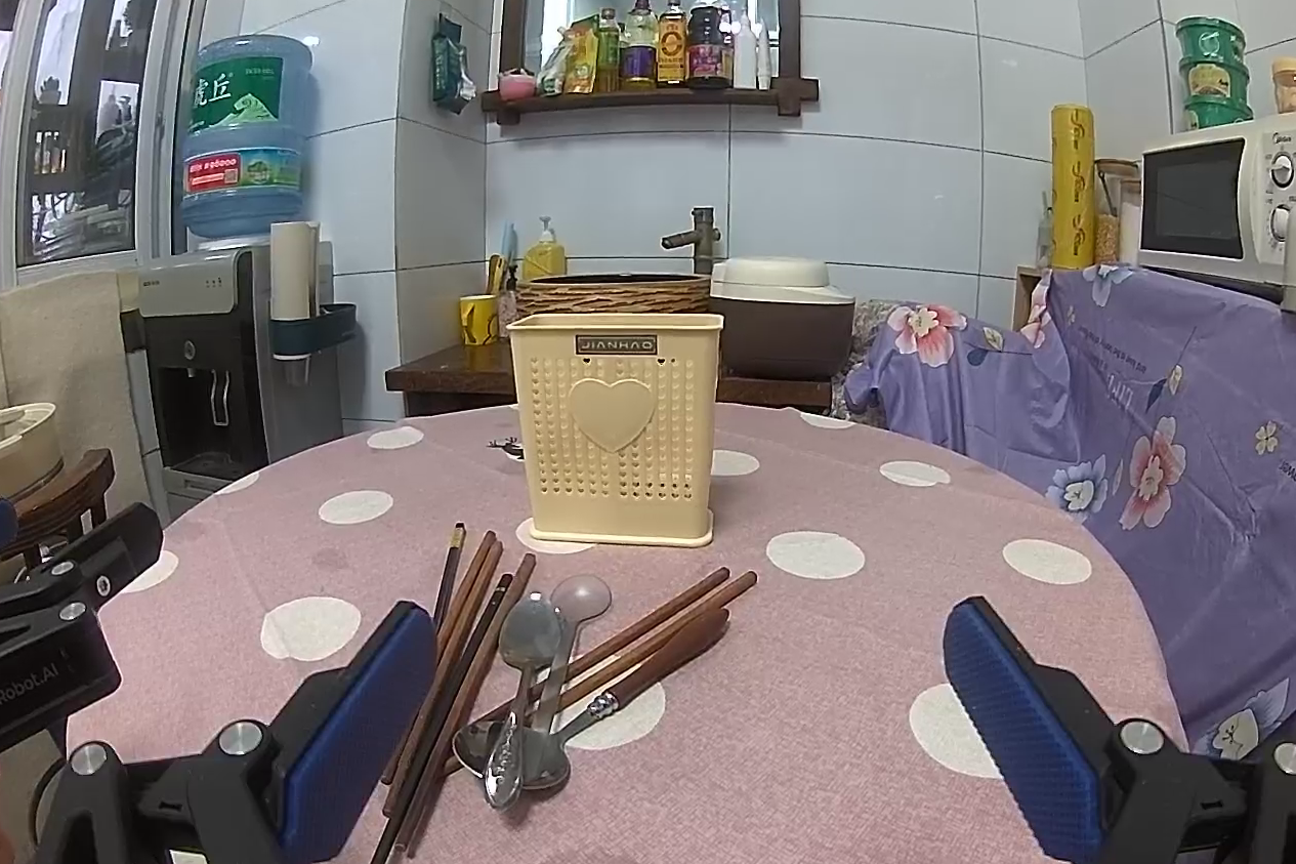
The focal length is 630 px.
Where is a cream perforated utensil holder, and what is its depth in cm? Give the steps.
Position in the image: (618, 395)
Edge pixels: (520, 429), (711, 429)
Size in pixels = 711 - 520 = 191 px
Actual size ~ 13.0 cm
Depth = focal length * actual size / size in pixels = 630 * 13.0 / 191 = 42.9 cm
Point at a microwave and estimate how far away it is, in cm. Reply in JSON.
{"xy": [1193, 181], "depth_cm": 72.2}
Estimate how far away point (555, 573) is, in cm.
39.8
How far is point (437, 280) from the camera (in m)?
1.24
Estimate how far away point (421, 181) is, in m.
1.12
